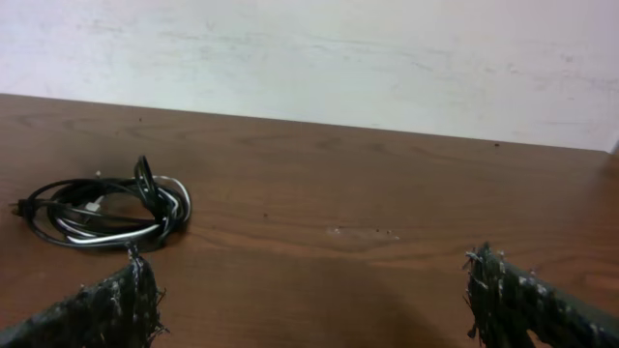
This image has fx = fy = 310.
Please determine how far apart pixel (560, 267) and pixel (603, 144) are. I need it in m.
0.407m

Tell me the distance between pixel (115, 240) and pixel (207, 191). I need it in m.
0.122m

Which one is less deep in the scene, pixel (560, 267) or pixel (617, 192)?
Pixel (560, 267)

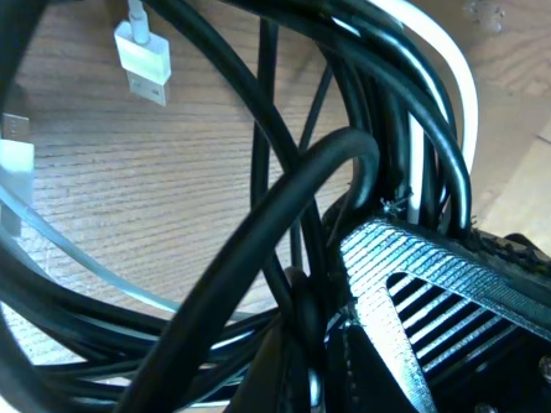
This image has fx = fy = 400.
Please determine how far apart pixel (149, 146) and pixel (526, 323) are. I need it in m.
0.133m

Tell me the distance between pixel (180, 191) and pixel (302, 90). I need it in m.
0.074m

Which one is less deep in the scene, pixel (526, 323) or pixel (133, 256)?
Pixel (526, 323)

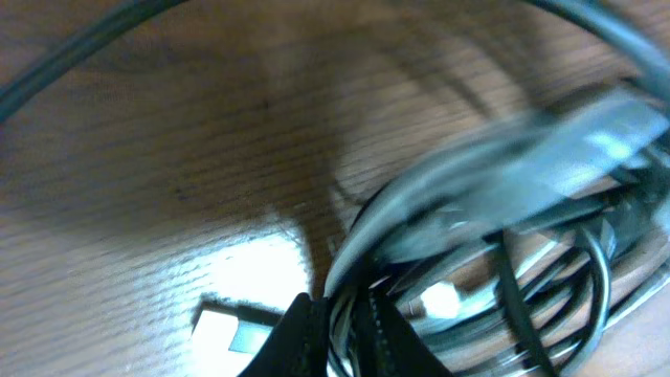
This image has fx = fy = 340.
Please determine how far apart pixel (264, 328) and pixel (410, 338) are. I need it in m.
0.078m

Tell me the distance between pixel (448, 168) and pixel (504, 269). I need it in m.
0.057m

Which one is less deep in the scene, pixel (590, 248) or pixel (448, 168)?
Pixel (448, 168)

